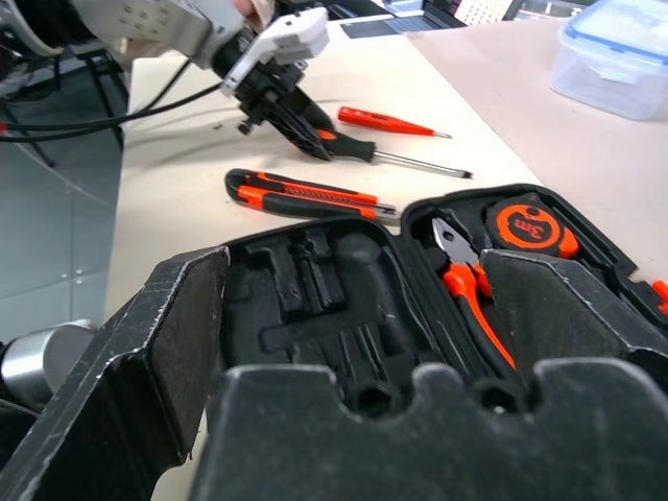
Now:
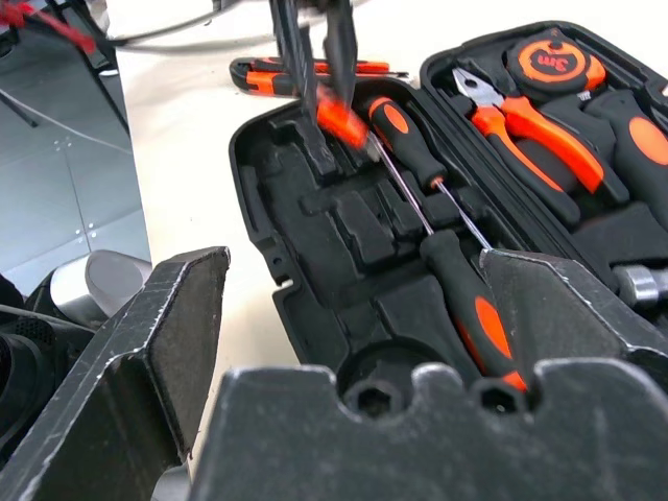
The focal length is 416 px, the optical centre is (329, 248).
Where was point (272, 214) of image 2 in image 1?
[230, 345]
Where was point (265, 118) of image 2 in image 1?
[243, 242]
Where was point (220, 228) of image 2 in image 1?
hidden
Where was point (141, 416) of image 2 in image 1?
on the gripper
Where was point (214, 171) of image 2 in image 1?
hidden
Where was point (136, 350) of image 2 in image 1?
on the gripper
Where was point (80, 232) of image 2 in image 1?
[67, 276]
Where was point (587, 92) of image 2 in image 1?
hidden
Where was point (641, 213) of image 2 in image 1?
hidden
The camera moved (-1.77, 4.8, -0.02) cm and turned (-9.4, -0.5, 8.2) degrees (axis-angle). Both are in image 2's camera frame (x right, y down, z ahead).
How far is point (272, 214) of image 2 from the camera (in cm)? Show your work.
Match in image 1: (230, 345)
Lens distortion: small
Corrected for the turn = (230, 345) rotated by (9.4, 0.5, -8.2) degrees = (246, 288)
Disparity in y = 288 - 214 = 74 px
Pixels from centre = 288 - 248 = 40 px
Depth = (focal length * move down - pixels from centre * move ahead) / disparity = (416 * 4.8 - 40 * (-0.02)) / 74 = (1996.8 - (-0.8)) / 74 = 1997.6 / 74 = 27.0 cm
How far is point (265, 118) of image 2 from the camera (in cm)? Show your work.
Match in image 1: (243, 242)
Lens distortion: small
Corrected for the turn = (243, 242) rotated by (9.4, 0.5, -8.2) degrees = (241, 186)
Disparity in y = 186 - 118 = 68 px
Pixels from centre = 186 - 248 = -62 px
Depth = (focal length * move down - pixels from centre * move ahead) / disparity = (416 * 4.8 - (-62) * (-0.02)) / 68 = (1996.8 - 1.24) / 68 = 1995.56 / 68 = 29.3 cm
